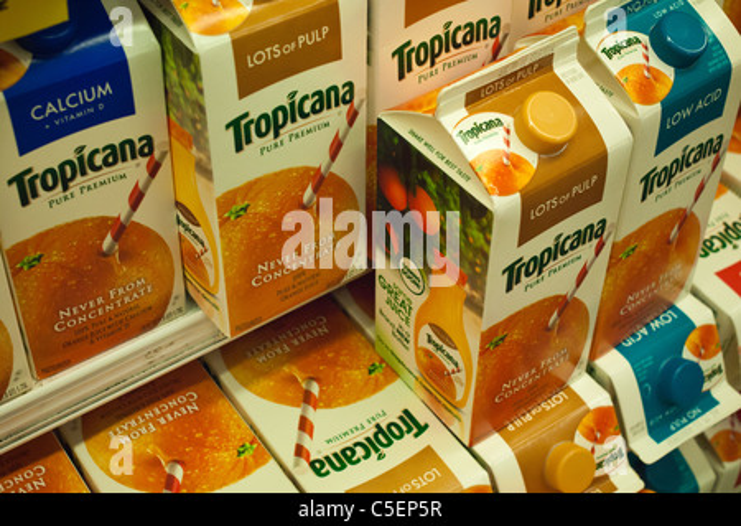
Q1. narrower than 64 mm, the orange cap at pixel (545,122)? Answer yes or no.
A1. Yes.

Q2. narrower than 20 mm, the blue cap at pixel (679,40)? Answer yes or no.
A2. No.

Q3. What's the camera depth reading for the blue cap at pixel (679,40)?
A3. Estimated at 870 mm.

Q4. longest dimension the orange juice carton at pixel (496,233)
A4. Maybe 222 mm.

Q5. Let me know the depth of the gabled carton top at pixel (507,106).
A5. Somewhere near 833 mm.

